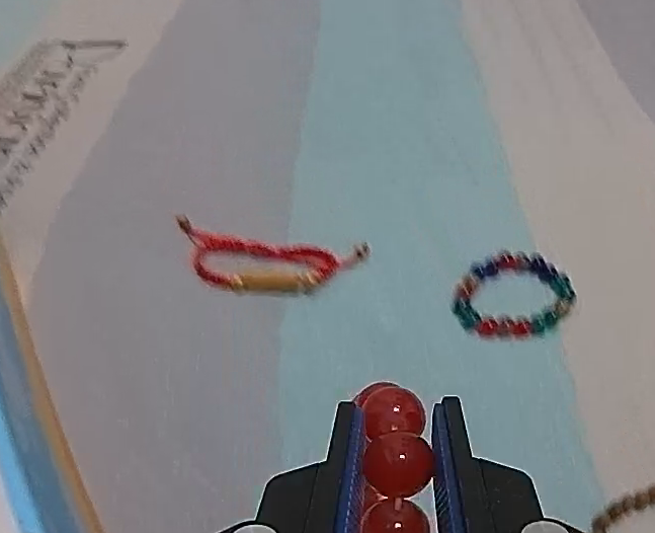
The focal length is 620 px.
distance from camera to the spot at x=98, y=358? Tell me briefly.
Depth: 309 mm.
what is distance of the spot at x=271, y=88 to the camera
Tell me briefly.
Somewhere near 485 mm.
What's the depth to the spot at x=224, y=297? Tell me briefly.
It's 333 mm away.
